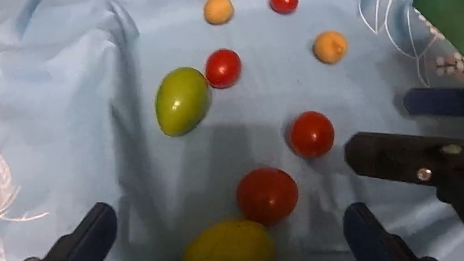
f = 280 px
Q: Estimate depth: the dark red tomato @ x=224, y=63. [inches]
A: About 7.5 in
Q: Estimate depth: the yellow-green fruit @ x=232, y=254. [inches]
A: About 4.4 in
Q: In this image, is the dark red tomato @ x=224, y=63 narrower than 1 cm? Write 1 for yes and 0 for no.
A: 0
